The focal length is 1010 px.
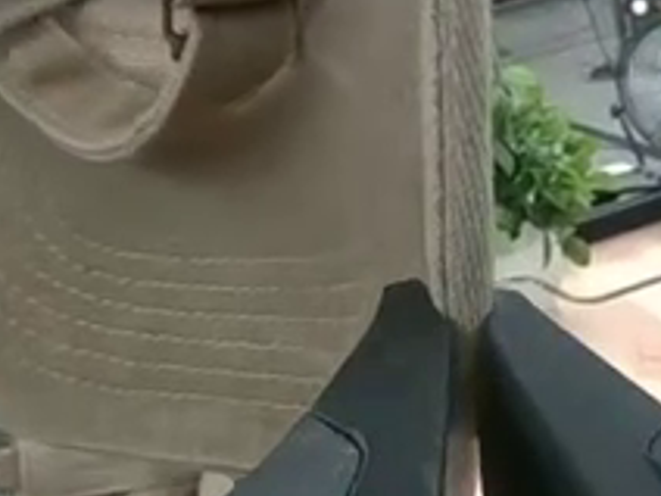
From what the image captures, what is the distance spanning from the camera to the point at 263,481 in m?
0.07

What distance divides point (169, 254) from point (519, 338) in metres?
0.09

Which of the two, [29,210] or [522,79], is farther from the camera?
[522,79]

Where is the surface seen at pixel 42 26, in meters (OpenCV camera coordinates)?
(-0.050, -0.039, 0.174)

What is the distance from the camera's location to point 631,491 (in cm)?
6.5

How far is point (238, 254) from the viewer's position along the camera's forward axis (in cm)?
16.7

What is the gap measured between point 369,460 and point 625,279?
25.95 inches

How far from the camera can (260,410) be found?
16.3 cm

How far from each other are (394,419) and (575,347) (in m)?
0.02

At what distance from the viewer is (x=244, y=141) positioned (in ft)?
0.54

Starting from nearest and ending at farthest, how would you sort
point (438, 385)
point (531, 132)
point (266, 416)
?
point (438, 385), point (266, 416), point (531, 132)

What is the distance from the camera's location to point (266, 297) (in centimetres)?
16.4

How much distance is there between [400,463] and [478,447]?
2.8 centimetres

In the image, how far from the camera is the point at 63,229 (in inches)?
7.03

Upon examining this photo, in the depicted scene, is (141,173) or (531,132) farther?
(531,132)

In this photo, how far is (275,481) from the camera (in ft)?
0.22

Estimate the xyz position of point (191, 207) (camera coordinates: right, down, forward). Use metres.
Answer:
(-0.023, -0.007, 0.170)
